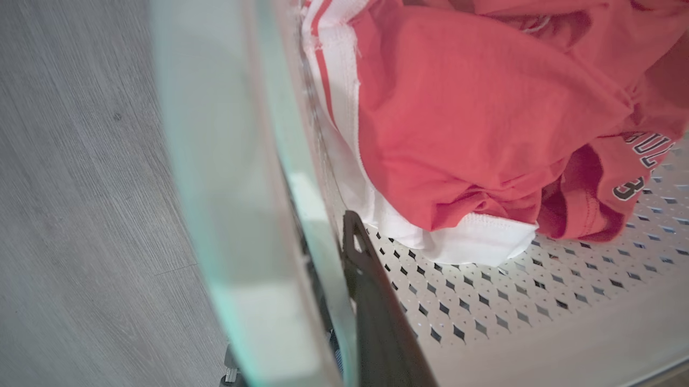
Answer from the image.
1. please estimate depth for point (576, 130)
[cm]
13.9 cm
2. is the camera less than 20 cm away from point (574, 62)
yes
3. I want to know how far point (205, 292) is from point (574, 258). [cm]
46.9 cm
